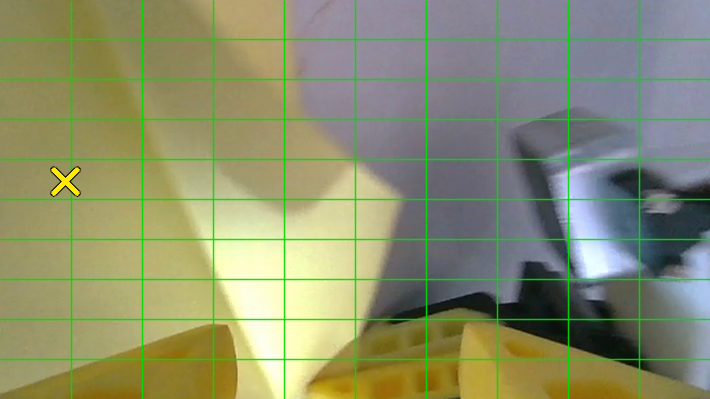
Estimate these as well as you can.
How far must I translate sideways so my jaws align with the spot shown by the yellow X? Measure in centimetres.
6.2 left

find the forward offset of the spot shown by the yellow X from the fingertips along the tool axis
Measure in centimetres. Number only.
3.4

